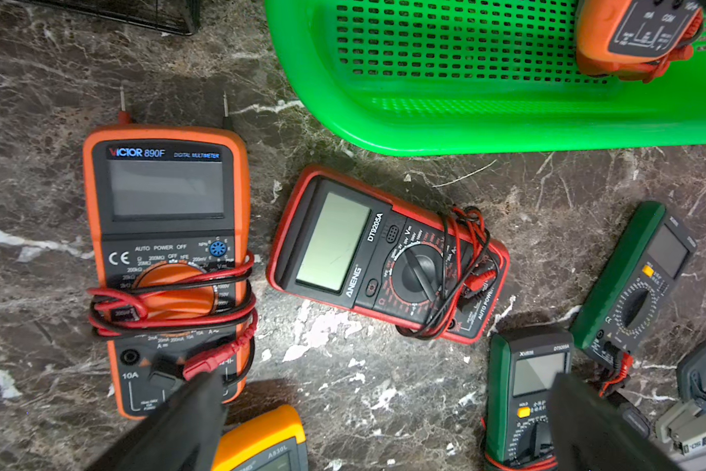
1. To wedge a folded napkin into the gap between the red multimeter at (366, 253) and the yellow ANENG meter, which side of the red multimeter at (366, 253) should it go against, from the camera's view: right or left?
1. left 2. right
1. left
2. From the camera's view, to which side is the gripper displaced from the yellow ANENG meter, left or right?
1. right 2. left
1. right
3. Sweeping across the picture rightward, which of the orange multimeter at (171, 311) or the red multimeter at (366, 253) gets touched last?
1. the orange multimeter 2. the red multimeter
2. the red multimeter
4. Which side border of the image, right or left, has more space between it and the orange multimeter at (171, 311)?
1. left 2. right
2. right
